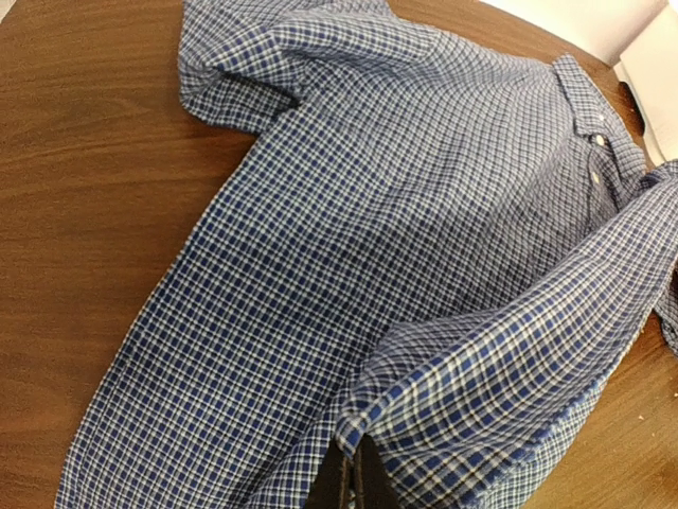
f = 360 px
> By how much does the camera's distance to point (630, 82) exceed its distance to point (264, 271)? (Unit: millimetres) Just the number.
214
> What's the depth of point (362, 249) in this frame? (Unit: millimetres) Just the number.
207
> What's the z-distance of point (336, 33) from the camera? (Unit: millimetres) Just the number.
186
> point (339, 175) further from lens than point (309, 395)
(Y/N)
Y
> depth from camera for point (216, 154)
(Unit: millimetres) Just the number.
205
> how far between point (362, 249) and point (264, 271)
(Unit: millimetres) Just the number.
58
